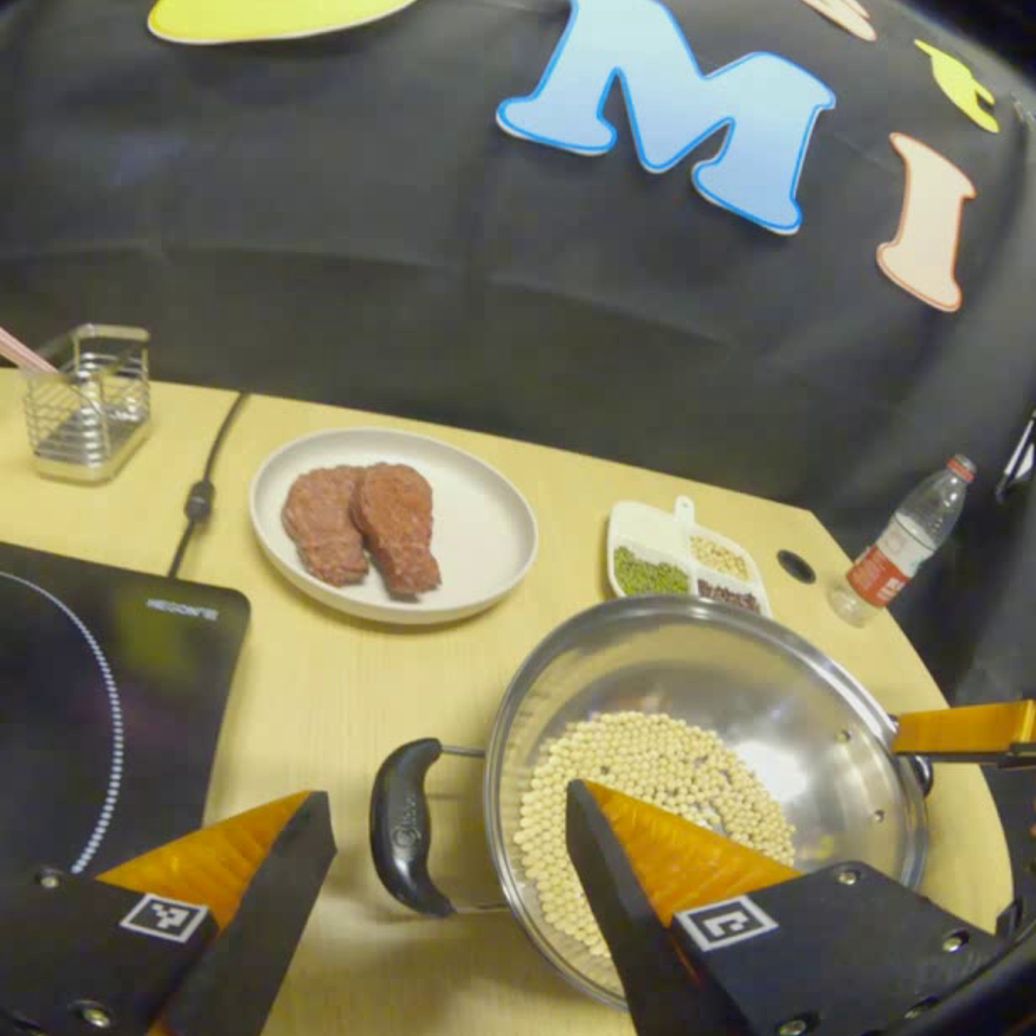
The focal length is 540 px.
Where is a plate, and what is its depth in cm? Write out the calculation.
Position in the image: (485, 528)
Endpoints: (253, 526), (537, 526)
Size in pixels = 537 - 253 = 284 px
Actual size ≈ 21.3 cm
Depth = focal length · actual size / size in pixels = 540 · 21.3 / 284 = 40.5 cm
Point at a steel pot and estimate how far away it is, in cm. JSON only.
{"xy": [776, 705], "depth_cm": 30.1}
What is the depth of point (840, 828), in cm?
22.6
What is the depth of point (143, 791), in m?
0.156
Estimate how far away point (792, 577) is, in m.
0.542
